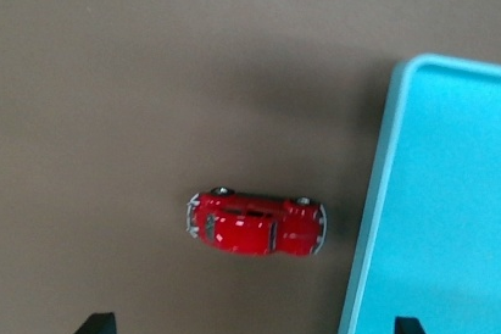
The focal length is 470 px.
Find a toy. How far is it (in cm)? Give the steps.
Location: (256, 223)
Opposite edges: (187, 216), (325, 233)
Apparent span = sqrt((325 - 187)^2 + (233 - 216)^2) = 139 px
True span ≈ 11.4 cm
Depth = focal length * true span / apparent span = 470 * 11.4 / 139 = 38.5 cm
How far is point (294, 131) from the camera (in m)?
0.380
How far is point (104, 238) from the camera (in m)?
0.416
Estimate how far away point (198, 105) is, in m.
0.378
